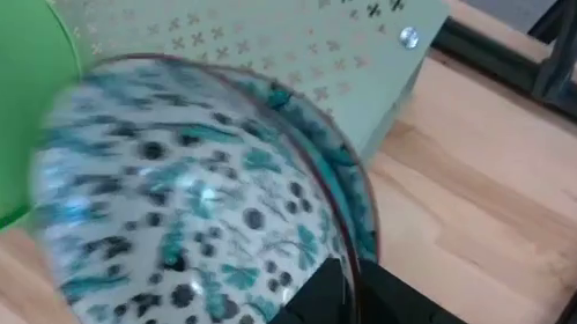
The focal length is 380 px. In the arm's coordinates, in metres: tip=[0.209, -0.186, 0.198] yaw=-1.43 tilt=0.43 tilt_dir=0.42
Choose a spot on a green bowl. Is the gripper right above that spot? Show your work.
Green bowl: at (9, 61)
Going straight down, the gripper lands at: (358, 246)
Offset right in the picture ≈ -0.119 m
Offset up in the picture ≈ 0.072 m
Picture right, in the arm's axes = (cos(yaw), sin(yaw)) = (cos(-1.43), sin(-1.43)) = (0.140, -0.990)
Picture up, in the arm's axes = (-sin(yaw), cos(yaw)) = (0.990, 0.140)
Move = offset right * picture right + offset up * picture up = -0.119 * (0.140, -0.990) + 0.072 * (0.990, 0.140) = (0.055, 0.128) m
Target = tip + move = (0.209, -0.186) + (0.055, 0.128) = (0.264, -0.058) m
Distance to move = sqrt(0.055^2 + 0.128^2) = 0.139 m
Lined up (within 0.02 m)? 0.139 >= 0.02, so no
